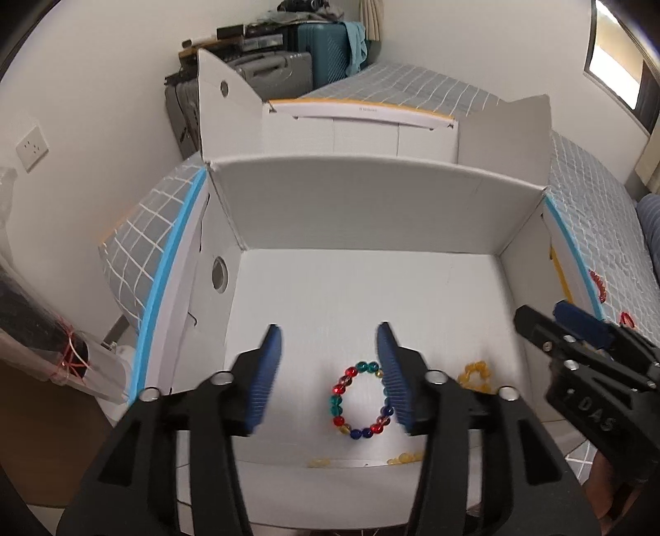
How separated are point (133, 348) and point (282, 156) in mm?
940

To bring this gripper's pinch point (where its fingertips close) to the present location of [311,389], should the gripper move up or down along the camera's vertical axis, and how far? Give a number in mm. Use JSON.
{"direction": "down", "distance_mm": 67}

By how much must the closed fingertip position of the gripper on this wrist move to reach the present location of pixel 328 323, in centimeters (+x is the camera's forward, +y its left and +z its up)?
(10.5, -0.1, -1.4)

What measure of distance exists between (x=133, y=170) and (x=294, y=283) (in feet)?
2.36

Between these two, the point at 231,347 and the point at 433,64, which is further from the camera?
the point at 433,64

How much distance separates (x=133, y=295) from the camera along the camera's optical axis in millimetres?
257

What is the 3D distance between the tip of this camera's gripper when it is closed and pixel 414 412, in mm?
72

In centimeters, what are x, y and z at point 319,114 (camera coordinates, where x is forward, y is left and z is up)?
(35.4, 1.4, 25.2)

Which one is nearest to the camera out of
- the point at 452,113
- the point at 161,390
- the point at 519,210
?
the point at 161,390

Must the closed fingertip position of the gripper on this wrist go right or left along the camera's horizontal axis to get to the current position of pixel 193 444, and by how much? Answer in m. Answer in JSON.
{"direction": "left", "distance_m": 0.035}

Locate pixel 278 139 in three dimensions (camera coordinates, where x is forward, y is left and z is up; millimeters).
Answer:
(369, 80, 215)

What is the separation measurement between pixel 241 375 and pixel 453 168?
0.686 ft

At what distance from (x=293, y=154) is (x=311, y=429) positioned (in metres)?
0.22

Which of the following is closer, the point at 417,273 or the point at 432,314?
the point at 432,314

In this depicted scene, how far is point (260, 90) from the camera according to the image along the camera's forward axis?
1.826ft

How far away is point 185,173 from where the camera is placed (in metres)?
0.36

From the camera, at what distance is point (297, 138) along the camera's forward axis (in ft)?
1.21

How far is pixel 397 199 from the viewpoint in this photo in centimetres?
21.6

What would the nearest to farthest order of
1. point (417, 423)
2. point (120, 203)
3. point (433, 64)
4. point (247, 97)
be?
point (417, 423) < point (247, 97) < point (120, 203) < point (433, 64)

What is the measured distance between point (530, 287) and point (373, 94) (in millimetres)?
752

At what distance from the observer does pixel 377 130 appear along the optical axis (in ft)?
1.20

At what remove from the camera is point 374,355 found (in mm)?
219

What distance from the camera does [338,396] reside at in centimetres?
19.7

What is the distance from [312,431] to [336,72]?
3.464 feet

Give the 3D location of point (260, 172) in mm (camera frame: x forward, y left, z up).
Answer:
(189, 55, 79)

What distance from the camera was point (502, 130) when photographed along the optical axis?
0.798ft
